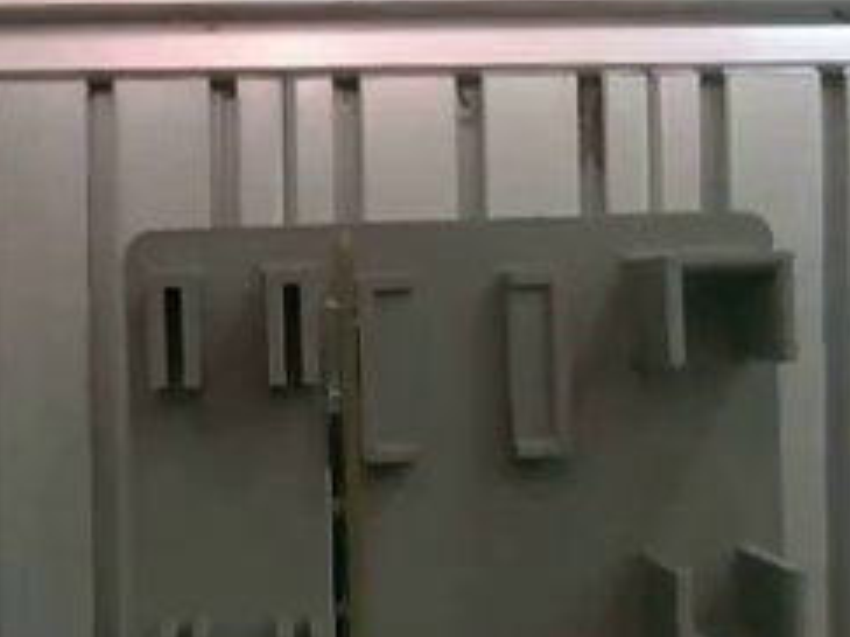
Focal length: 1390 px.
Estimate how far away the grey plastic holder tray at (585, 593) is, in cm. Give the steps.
Physical span ≈ 20.1 cm
Edge pixels: (127, 565), (792, 565)
Span in the image = 792 − 127 = 665 px
Depth = focal length × physical span ÷ span in the image = 1390 × 20.1 ÷ 665 = 42.0 cm
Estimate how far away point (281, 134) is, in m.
0.448
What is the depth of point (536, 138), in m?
0.447
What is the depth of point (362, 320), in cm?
42.4
